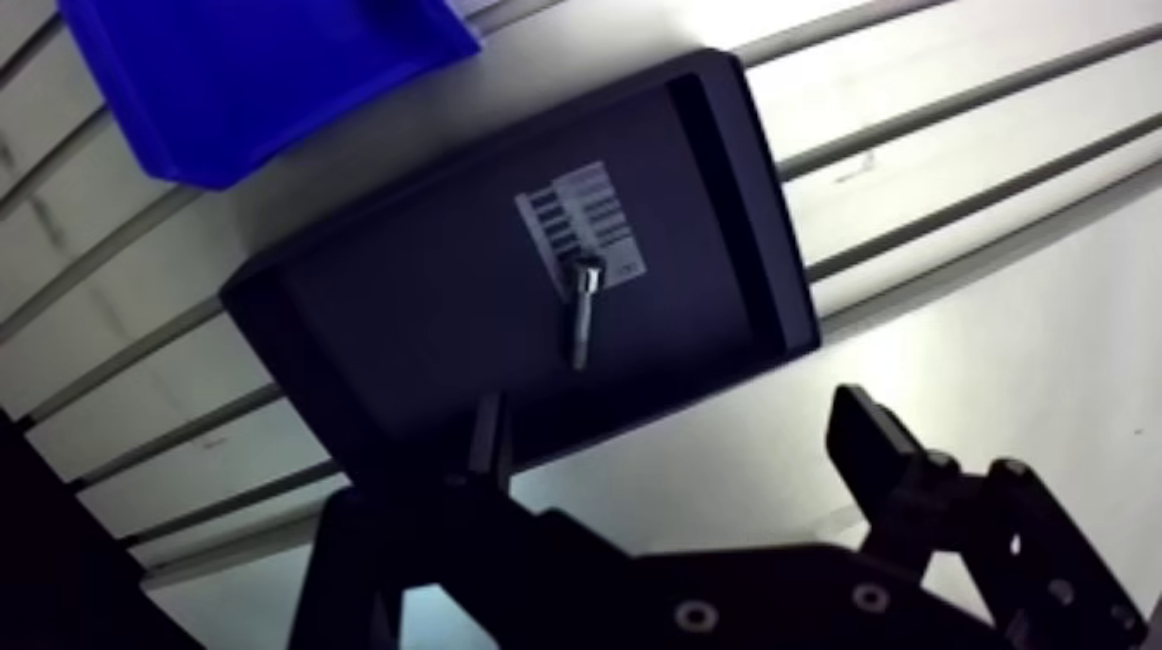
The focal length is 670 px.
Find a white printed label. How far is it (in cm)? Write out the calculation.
Pixel: (571, 213)
Edge pixels: (538, 252), (624, 215)
Size in pixels = √((624 - 538)² + (252 - 215)²) = 94 px
Physical size ≈ 3.6 cm
Distance = focal length × physical size / size in pixels = 670 × 3.6 / 94 = 25.7 cm
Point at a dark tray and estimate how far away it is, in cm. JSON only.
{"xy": [402, 310], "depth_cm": 26.8}
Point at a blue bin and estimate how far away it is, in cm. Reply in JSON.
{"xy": [227, 73], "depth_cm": 21.7}
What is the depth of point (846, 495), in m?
0.325
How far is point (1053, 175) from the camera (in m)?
0.257
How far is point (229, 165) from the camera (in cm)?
20.0
